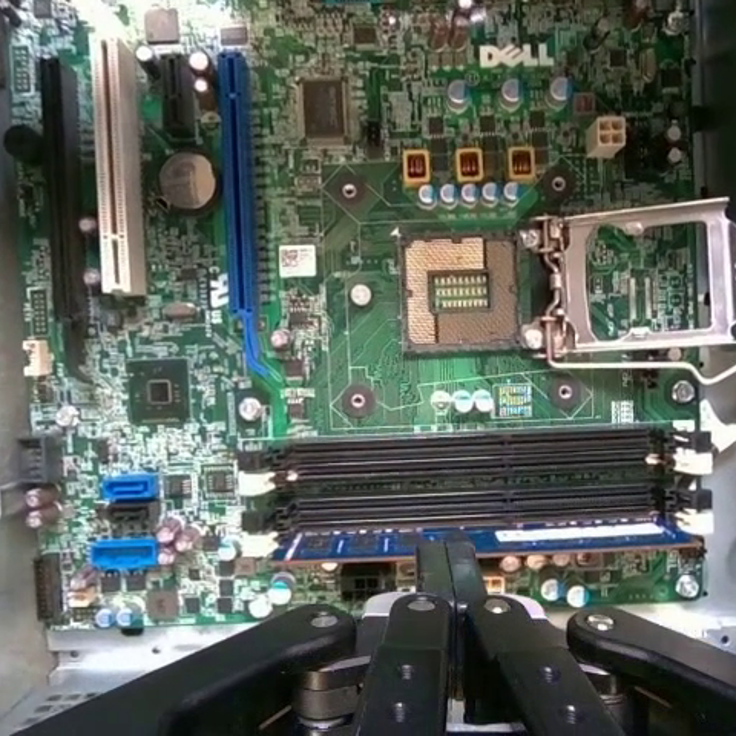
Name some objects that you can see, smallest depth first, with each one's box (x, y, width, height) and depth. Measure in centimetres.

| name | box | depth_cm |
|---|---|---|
| blue RAM module | [273, 520, 423, 43] | 19.6 |
| blue RAM module | [218, 51, 49, 325] | 20.7 |
| green motherboard | [8, 0, 694, 629] | 20.7 |
| blue RAM module | [101, 472, 58, 31] | 21.3 |
| blue RAM module | [89, 538, 70, 34] | 21.8 |

